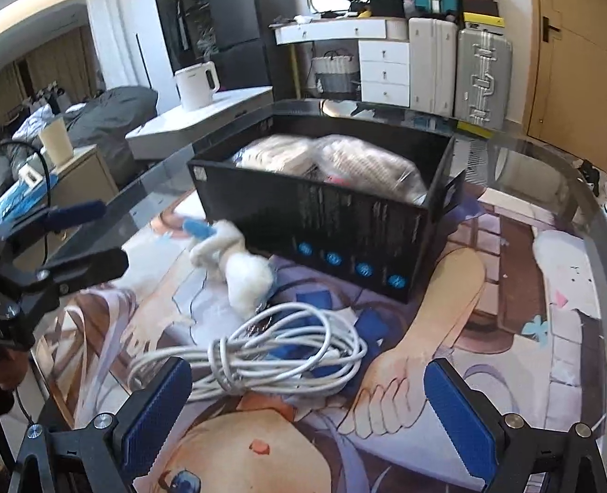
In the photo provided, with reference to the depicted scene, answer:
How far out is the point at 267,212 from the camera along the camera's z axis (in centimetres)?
18.7

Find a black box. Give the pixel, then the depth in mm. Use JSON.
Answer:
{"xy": [332, 230], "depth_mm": 164}

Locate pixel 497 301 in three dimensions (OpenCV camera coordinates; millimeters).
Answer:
(133, 34, 160)

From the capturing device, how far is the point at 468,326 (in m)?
0.151

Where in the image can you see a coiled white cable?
(276, 355)

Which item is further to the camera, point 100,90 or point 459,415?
point 100,90

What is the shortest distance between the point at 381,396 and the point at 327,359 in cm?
3.6

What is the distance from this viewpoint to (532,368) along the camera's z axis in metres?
0.120

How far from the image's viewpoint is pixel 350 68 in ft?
5.679

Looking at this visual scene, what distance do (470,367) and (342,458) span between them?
0.087 metres

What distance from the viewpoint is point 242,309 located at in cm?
16.6

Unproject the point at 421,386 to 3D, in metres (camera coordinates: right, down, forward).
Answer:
(0.063, 0.073, 0.128)

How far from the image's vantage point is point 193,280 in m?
0.207

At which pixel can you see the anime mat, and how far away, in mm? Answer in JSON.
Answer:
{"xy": [503, 332], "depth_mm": 142}

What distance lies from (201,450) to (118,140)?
5.950 feet

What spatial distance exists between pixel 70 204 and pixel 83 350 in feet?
1.944

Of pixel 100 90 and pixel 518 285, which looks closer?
pixel 518 285

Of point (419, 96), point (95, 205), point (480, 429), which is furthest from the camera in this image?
point (419, 96)

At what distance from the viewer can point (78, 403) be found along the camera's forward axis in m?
0.130

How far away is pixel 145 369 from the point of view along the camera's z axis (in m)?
0.143
